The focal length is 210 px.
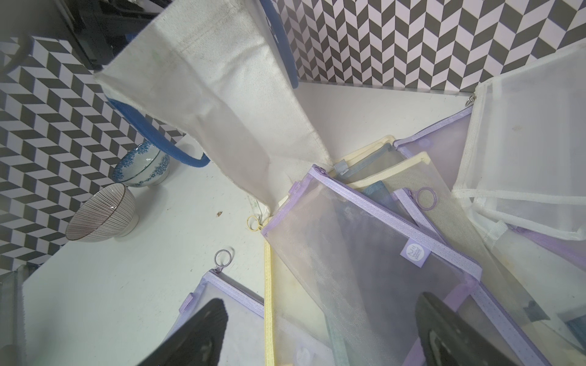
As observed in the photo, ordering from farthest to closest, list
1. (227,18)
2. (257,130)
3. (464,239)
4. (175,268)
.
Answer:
(175,268) > (257,130) > (464,239) > (227,18)

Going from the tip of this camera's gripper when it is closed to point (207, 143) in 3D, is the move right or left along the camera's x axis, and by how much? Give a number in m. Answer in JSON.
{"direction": "left", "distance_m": 0.105}

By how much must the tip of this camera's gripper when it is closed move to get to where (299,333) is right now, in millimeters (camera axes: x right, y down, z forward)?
(-11, 93, 126)

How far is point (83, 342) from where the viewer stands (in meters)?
0.294

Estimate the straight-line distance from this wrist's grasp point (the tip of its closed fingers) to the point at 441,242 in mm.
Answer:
157

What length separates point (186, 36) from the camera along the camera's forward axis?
0.578ft

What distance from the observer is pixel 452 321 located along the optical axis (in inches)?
2.54

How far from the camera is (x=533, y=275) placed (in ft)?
0.619

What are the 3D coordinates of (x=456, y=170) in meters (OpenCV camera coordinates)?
(0.195, -0.026, 0.272)

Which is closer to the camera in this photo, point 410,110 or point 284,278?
point 284,278

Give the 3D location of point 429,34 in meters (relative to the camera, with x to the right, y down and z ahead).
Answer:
(0.197, -0.242, 0.335)

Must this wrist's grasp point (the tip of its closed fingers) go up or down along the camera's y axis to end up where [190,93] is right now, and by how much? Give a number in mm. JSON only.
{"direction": "up", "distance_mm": 138}

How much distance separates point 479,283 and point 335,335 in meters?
0.138

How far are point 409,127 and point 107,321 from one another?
0.549 meters

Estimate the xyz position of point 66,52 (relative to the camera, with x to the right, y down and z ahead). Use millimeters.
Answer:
(-459, -246, 389)

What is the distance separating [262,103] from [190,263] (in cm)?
25.2

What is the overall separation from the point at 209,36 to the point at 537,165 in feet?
1.095

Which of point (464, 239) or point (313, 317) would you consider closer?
point (464, 239)

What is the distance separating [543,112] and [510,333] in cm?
23.6

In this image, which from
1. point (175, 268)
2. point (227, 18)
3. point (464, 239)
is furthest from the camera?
point (175, 268)

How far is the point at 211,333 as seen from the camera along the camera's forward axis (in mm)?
83

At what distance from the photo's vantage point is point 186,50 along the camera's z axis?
181 mm

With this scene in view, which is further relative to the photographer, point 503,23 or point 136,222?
point 136,222

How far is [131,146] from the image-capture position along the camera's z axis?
1.674 ft

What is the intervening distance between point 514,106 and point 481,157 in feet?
0.299

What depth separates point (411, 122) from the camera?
0.353 m

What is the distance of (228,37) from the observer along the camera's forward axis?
0.613 ft
